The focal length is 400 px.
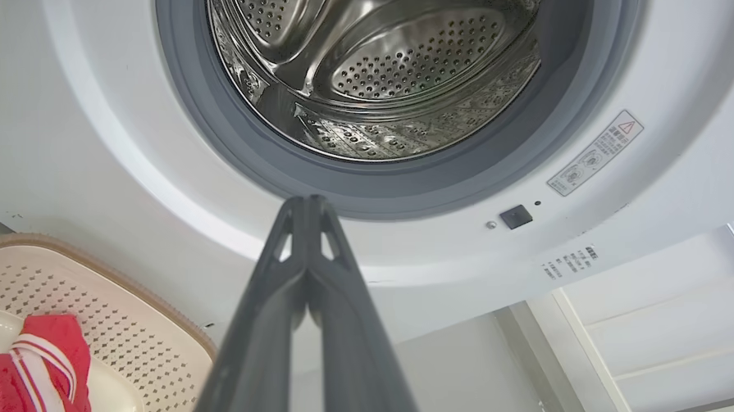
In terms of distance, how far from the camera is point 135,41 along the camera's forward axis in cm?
29.8

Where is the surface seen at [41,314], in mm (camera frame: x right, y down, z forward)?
(-368, 126, 416)

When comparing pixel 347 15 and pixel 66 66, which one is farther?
pixel 347 15

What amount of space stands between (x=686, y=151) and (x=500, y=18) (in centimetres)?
41.8

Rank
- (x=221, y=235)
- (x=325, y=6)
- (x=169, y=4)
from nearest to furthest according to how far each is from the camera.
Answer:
1. (x=169, y=4)
2. (x=221, y=235)
3. (x=325, y=6)

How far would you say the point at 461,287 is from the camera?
0.439 meters

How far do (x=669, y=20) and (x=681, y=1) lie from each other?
0.013 metres

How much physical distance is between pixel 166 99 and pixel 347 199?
189mm

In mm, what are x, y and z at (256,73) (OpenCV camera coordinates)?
(-191, -230, 671)

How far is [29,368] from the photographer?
37.0 centimetres

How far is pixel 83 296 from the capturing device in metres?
0.406

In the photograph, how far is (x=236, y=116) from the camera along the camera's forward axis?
1.232 feet

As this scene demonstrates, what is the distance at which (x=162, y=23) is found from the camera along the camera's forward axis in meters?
0.289

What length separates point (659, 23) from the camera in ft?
0.925

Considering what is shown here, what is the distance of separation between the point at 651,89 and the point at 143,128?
416 millimetres

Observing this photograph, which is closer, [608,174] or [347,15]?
[608,174]

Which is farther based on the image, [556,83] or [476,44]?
[476,44]

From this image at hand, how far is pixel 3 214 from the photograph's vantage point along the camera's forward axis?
41.1 centimetres

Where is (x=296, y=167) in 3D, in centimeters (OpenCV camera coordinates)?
(-7.2, -3.9, 40.4)

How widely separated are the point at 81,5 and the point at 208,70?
108 mm

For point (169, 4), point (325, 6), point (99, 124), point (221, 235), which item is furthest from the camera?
point (325, 6)

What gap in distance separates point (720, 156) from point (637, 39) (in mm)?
116

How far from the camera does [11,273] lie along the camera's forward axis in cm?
36.5
